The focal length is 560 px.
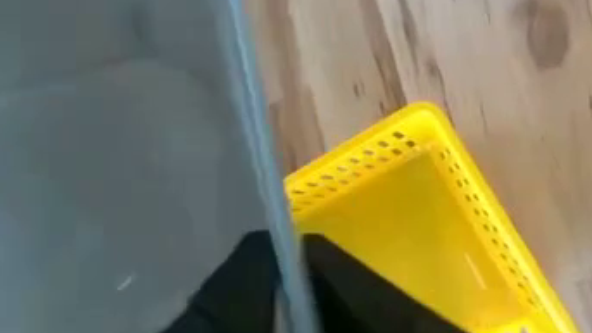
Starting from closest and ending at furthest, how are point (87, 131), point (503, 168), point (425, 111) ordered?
point (87, 131) < point (425, 111) < point (503, 168)

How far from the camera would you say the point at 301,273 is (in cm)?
9.0

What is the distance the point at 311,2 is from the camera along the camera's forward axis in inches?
11.18

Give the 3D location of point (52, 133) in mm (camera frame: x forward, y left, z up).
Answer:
(140, 63, 8)

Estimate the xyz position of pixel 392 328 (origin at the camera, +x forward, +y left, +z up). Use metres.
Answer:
(0.069, -0.012, -0.020)

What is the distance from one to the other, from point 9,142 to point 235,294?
9.2 centimetres

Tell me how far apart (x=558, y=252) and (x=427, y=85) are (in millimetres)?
92

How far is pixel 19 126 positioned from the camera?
13.8 centimetres

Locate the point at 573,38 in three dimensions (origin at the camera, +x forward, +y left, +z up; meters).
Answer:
(0.247, -0.117, 0.054)

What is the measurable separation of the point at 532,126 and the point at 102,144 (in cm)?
18.9

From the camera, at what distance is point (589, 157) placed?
0.25 m

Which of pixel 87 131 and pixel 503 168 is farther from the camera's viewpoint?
pixel 503 168

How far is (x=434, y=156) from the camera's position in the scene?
0.855ft

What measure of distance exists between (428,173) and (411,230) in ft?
0.09

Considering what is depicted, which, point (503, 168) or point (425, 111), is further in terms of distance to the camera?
point (503, 168)

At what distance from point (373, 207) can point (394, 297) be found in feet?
0.64

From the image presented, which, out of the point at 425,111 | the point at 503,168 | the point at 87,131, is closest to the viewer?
the point at 87,131

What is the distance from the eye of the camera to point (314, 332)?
87 millimetres

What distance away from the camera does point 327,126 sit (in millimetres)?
282

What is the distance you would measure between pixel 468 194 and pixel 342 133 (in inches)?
2.68

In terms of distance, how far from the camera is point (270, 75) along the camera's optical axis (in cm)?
29.2

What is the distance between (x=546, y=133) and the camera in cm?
25.1
